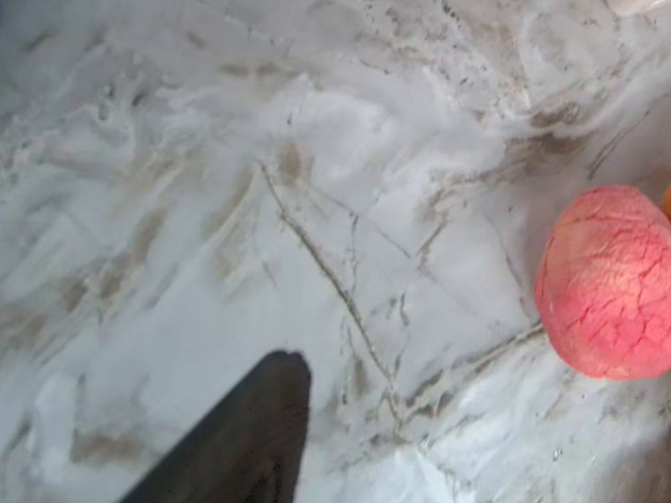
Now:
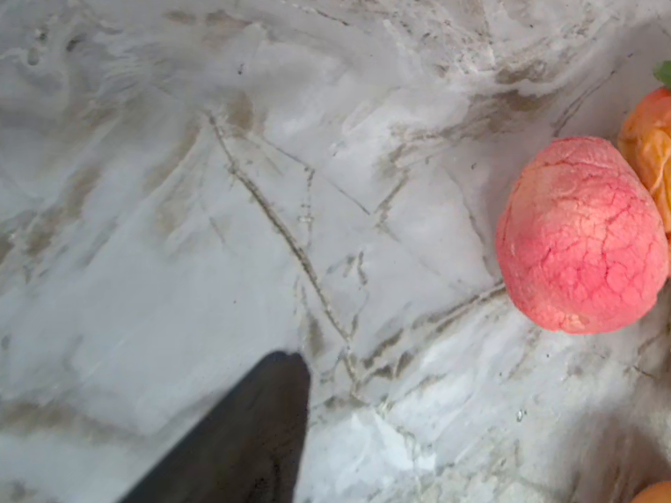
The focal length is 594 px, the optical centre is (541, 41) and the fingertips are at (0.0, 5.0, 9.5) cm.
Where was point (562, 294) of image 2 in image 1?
[603, 349]
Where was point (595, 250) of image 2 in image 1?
[631, 305]
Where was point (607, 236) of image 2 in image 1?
[641, 290]
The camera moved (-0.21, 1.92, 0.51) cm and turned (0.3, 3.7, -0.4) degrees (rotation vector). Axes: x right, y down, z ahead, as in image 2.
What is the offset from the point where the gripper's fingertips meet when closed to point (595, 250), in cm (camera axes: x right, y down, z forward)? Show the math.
Same point in image 1: (631, 305)
Lens distortion: small, but non-square pixels can throw off triangulation
Depth by eye ≈ 18.7 cm
Right of the camera ≈ 1.7 cm
Down from the camera ≈ 6.1 cm
From the fingertips = (right, down, depth) - fingertips = (1.7, 6.1, 18.7) - (0.0, 5.0, 9.5) = (1.7, 1.1, 9.2) cm
Between the fingers? no
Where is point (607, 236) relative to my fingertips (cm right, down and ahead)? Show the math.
Same point in image 1: (641, 290)
Lens distortion: small
With the camera's turn undone = (641, 290) rotated by (-0.3, -3.7, 0.4) degrees = (600, 292)
Parallax in y = 292 - 236 = 56 px
Pixels from centre = 292 - 41 = 251 px
Depth = (focal length * move down - pixels from centre * move ahead) / parallax = (594 * 1.92 - 251 * 0.51) / 56 = (1140.48 - 128.01) / 56 = 1012.47 / 56 = 18.1 cm
Right of the camera ≈ 2.0 cm
Down from the camera ≈ 5.5 cm
From the fingertips = (right, down, depth) - fingertips = (2.0, 5.5, 18.1) - (0.0, 5.0, 9.5) = (2.0, 0.5, 8.6) cm
Between the fingers? no
